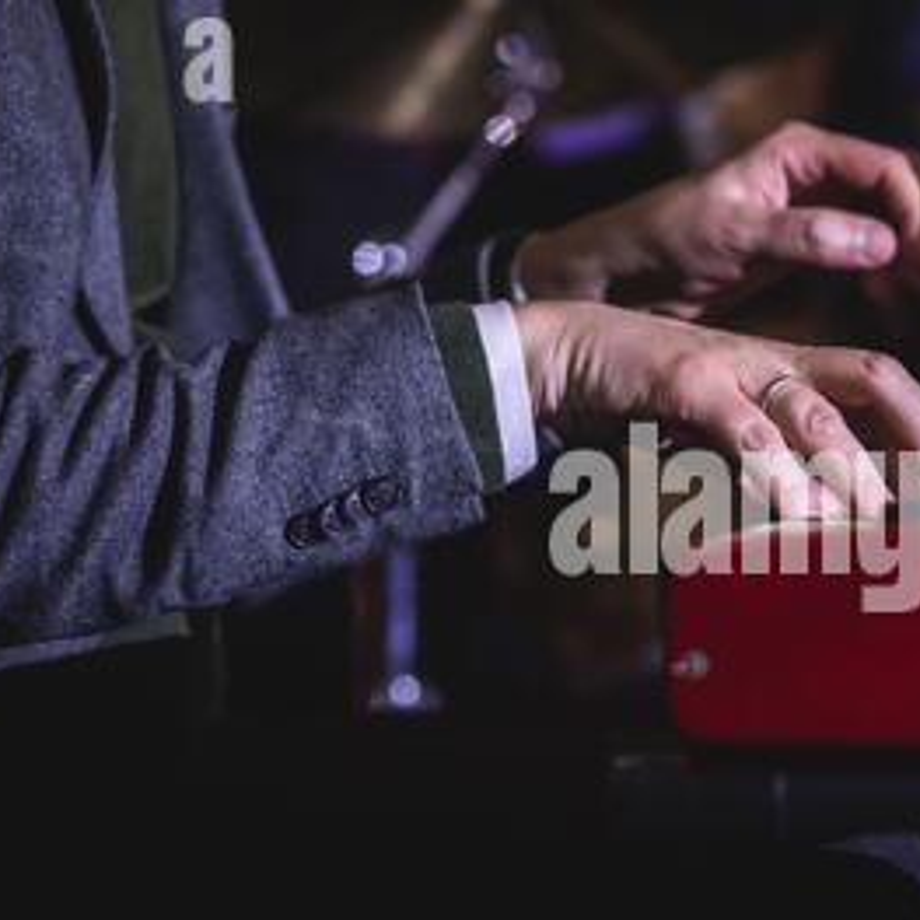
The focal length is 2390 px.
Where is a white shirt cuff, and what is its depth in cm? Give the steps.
Pixel: (508, 390)
Endpoints: (494, 306), (522, 473)
Span in pixels = √((522 - 494)² + (473 - 306)²) = 169 px
Real span ≈ 7.0 cm
Distance from the camera = focal length × real span / span in pixels = 2390 × 7.0 / 169 = 99.0 cm
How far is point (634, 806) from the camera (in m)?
0.914
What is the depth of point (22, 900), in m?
1.105
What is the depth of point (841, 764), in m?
0.906
